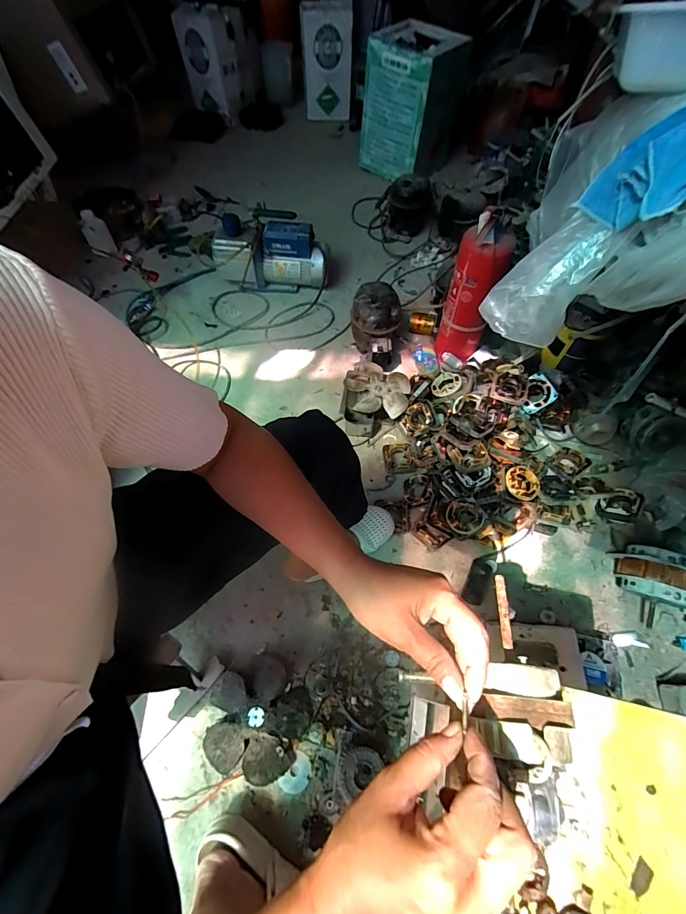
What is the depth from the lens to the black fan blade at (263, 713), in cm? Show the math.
Edges: (263, 652), (262, 786)
Actual span parallel to the image plane ≈ 25.1 cm
Span in the image = √((263 - 262)² + (786 - 652)²) = 134 px
Focal length ≈ 370 px
Distance = focal length × actual span / span in the image = 370 × 25.1 / 134 = 69.3 cm
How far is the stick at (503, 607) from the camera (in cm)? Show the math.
Edges: (499, 574), (508, 651)
Actual span parallel to the image plane ≈ 7.4 cm
Span in the image = √((508 - 499)² + (651 - 574)²) = 78 px
Distance = focal length × actual span / span in the image = 370 × 7.4 / 78 = 35.1 cm
